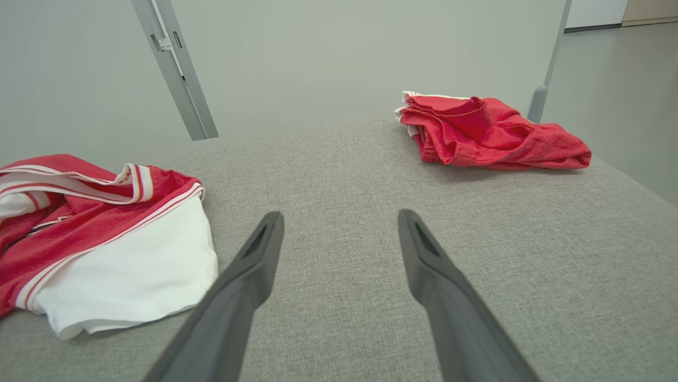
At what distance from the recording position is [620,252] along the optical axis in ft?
0.686

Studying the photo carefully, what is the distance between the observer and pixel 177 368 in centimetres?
5.3

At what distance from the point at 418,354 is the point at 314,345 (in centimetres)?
6.0

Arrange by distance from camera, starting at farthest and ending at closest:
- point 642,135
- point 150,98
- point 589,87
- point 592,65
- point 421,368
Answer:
1. point 592,65
2. point 589,87
3. point 642,135
4. point 150,98
5. point 421,368

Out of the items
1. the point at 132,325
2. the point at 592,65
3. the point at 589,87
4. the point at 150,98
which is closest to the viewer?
the point at 132,325

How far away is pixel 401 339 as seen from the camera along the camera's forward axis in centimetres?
16.9

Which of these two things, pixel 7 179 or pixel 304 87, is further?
pixel 304 87

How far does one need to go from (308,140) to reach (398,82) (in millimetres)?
500

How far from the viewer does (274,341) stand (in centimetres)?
17.3

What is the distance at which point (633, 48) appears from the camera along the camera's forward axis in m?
2.523

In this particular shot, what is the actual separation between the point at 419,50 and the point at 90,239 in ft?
2.559

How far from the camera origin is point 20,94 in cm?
63.7

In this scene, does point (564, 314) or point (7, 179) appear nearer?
point (564, 314)

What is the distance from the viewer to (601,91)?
1.939m

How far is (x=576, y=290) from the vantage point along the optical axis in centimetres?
18.7

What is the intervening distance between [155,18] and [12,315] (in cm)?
65.1

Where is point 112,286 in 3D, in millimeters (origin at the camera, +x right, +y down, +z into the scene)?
(-162, 68, 193)

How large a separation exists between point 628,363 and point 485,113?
20.4 centimetres

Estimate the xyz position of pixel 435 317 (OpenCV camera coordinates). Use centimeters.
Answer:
(2.6, 3.4, 7.7)

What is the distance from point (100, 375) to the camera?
0.528 feet

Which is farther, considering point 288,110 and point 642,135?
point 642,135

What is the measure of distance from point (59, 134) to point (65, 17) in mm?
301

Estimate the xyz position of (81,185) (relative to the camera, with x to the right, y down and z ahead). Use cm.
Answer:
(-24.6, -0.5, 25.9)
